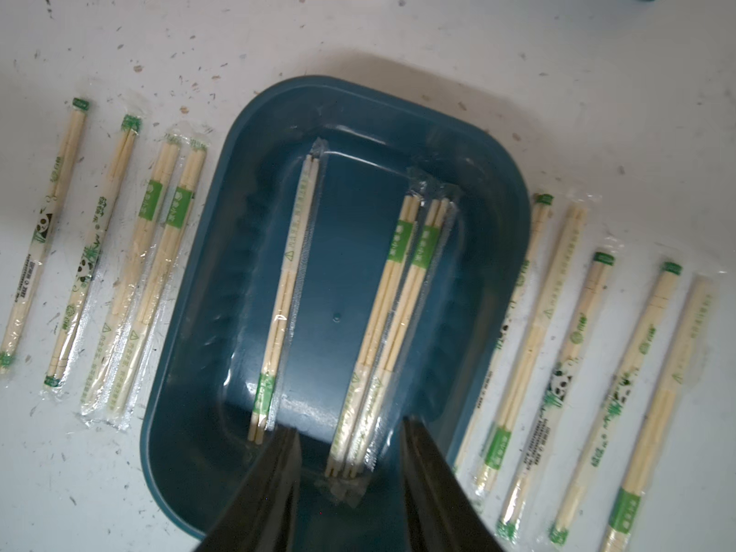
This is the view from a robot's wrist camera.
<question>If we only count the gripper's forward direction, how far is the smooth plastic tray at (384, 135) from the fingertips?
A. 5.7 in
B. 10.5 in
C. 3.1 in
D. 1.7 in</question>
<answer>A</answer>
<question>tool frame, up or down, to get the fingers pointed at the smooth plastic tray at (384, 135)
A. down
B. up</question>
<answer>B</answer>
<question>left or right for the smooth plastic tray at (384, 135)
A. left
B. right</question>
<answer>B</answer>
